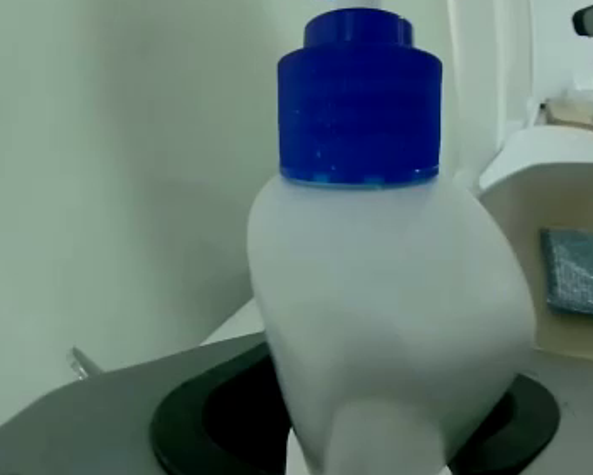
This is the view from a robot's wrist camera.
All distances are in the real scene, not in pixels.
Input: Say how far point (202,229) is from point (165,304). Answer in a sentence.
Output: It comes to 11.1 centimetres.
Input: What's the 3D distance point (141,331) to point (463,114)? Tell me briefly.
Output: Around 129.0 centimetres, point to point.
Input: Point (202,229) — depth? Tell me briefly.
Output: Maybe 34.1 centimetres.
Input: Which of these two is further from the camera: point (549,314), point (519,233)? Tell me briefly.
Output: Farther: point (519,233)
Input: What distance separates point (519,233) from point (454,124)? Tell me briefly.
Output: About 91.5 centimetres.
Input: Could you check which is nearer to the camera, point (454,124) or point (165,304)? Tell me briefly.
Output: Looks like point (165,304).
